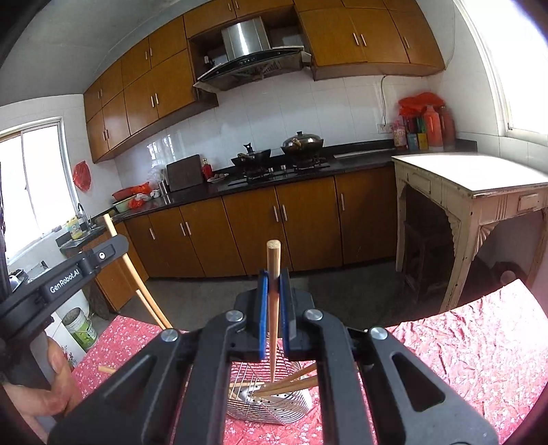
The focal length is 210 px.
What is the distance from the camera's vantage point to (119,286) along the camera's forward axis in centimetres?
146.6

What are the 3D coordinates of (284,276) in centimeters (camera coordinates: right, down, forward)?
(0.6, 2.8, 11.0)

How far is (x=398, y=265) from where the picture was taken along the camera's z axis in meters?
1.25

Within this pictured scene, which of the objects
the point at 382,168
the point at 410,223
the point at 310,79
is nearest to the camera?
the point at 410,223

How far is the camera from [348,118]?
1.51 metres

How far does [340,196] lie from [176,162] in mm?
1557

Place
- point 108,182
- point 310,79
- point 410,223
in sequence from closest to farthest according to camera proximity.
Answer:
point 410,223 → point 310,79 → point 108,182

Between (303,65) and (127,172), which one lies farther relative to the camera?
(127,172)

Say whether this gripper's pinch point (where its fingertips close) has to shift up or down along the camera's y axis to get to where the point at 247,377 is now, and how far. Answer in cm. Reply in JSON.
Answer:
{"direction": "down", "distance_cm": 23.3}

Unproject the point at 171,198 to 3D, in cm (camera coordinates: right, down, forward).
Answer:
(-88.6, -21.7, 167.7)

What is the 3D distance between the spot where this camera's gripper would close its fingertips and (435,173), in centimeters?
77.9

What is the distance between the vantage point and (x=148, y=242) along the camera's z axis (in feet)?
5.47

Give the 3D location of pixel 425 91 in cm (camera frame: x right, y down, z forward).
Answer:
(137.3, -118.8, 124.3)

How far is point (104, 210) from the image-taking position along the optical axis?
187.0 cm

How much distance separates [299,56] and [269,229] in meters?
1.24

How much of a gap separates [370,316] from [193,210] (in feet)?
4.43

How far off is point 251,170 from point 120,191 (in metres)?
1.52

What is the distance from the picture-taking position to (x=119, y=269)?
1504mm

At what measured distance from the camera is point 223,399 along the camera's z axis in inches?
1.72

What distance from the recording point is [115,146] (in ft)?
5.14

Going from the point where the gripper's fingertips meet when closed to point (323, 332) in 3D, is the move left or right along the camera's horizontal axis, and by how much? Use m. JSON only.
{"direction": "right", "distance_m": 0.017}

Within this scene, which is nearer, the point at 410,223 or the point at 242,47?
the point at 410,223

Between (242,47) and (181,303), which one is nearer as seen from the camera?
(242,47)

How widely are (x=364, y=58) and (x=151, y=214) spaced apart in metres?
2.01

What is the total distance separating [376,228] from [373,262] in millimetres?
305

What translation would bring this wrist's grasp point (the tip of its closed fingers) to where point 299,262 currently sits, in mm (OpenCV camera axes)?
(187, 243, 1354)

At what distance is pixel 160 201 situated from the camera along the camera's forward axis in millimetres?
1715
